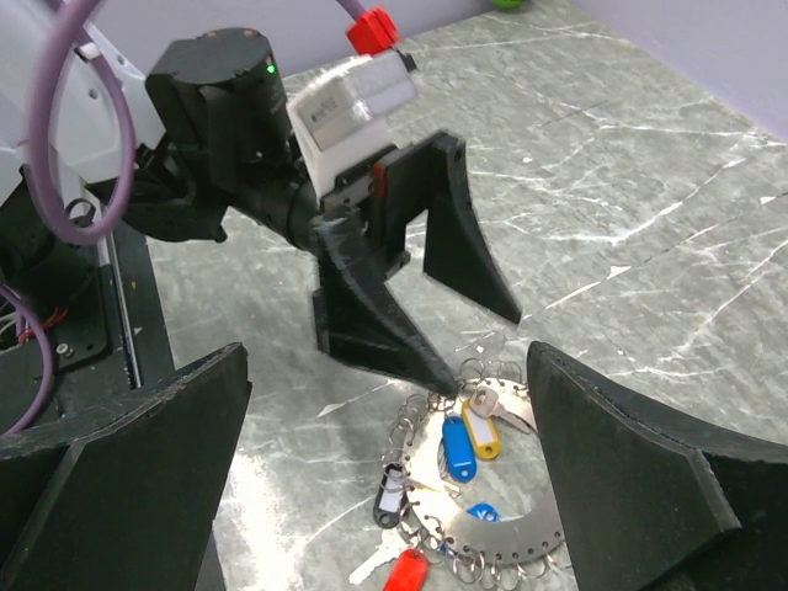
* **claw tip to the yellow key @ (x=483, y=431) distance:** 0.26 m.
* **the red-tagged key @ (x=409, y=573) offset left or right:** Right 0.01 m.
